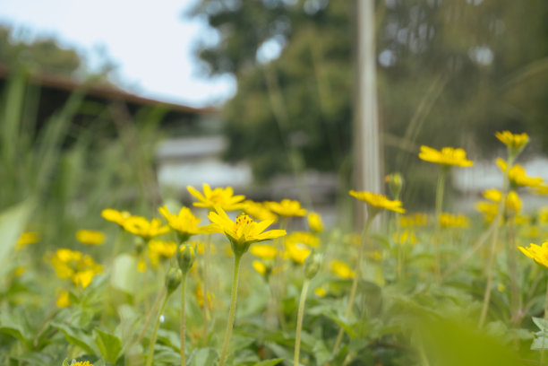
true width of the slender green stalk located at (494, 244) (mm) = 2
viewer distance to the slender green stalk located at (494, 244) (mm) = 269
